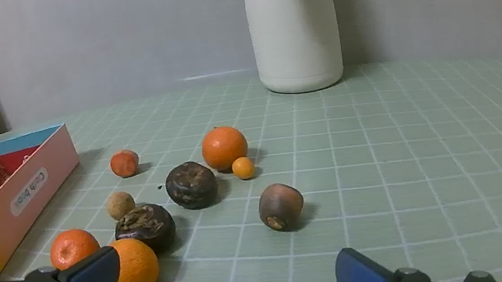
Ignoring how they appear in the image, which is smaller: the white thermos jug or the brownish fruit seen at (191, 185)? The brownish fruit
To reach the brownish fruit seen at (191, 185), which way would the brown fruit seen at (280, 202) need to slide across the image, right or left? Left
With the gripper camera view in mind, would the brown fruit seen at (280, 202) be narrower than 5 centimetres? Yep
